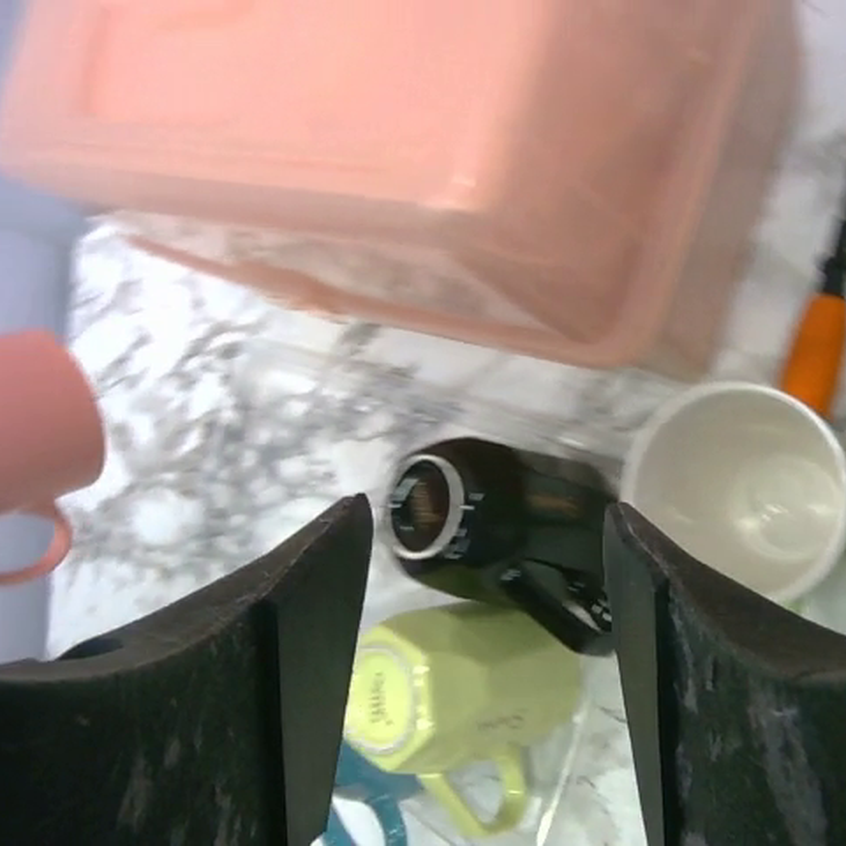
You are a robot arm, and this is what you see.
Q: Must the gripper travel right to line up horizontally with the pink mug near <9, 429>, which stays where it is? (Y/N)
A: N
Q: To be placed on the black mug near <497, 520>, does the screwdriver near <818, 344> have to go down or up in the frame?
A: Down
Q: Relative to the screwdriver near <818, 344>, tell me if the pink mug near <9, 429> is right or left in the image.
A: Left
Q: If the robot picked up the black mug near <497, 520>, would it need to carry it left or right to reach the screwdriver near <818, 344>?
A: Right
